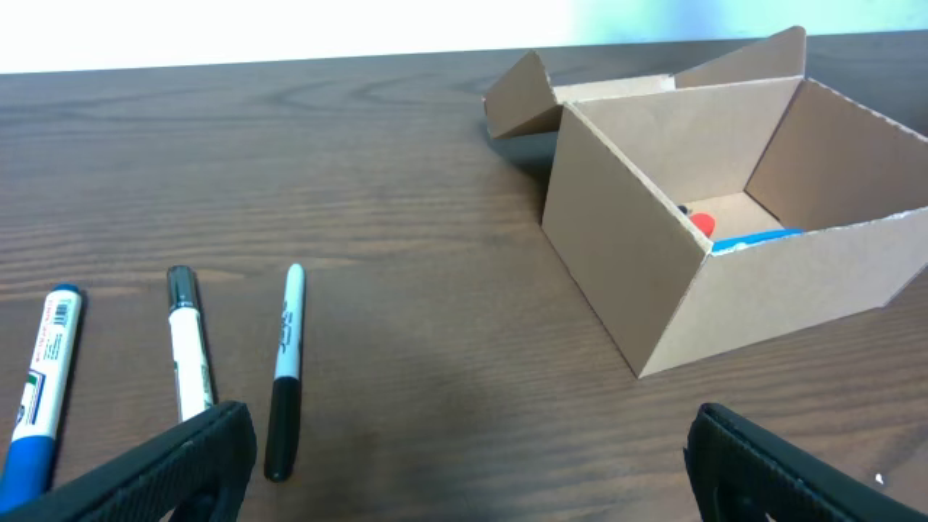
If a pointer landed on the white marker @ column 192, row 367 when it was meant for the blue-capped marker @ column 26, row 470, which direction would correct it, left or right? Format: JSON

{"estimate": "left"}

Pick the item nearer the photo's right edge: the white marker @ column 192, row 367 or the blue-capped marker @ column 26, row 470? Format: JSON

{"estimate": "the white marker"}

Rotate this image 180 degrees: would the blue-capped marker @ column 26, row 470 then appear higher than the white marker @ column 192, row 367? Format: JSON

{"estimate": "yes"}

